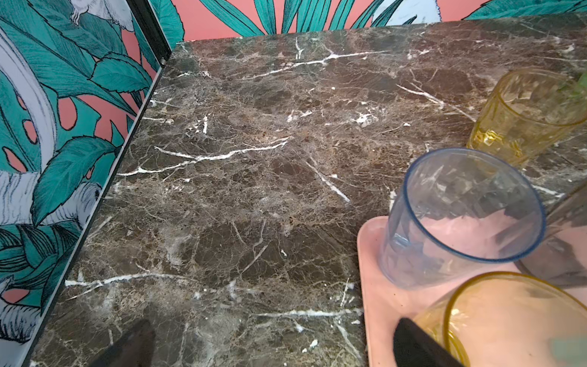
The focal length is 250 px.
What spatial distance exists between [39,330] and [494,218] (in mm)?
548

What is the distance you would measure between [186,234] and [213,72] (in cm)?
32.6

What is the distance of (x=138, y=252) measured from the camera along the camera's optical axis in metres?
0.323

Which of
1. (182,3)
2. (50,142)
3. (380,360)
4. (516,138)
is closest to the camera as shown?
(380,360)

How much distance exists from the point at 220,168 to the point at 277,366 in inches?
10.08

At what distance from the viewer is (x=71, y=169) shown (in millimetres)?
375

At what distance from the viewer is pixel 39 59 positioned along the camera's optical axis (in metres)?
0.324

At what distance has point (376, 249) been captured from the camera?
1.012 feet

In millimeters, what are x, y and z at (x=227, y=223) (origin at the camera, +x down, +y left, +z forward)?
(51, 92, 339)

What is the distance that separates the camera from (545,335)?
0.167 m

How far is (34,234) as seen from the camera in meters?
0.320

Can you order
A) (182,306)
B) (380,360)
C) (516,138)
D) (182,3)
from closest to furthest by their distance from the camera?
(380,360)
(182,306)
(516,138)
(182,3)

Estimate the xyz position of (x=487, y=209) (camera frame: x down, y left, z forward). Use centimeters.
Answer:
(1.9, -14.9, 21.1)

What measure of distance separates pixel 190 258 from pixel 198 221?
0.163 ft

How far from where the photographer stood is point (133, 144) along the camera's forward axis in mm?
423

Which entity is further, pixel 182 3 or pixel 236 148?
pixel 182 3

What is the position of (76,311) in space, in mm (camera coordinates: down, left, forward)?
(149, 271, 289)

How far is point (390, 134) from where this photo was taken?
0.401 meters

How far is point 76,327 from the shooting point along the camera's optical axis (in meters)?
0.280

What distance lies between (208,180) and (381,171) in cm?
25.1

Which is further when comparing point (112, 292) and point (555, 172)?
point (555, 172)

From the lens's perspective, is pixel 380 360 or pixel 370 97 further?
pixel 370 97

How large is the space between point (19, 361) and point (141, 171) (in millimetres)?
283
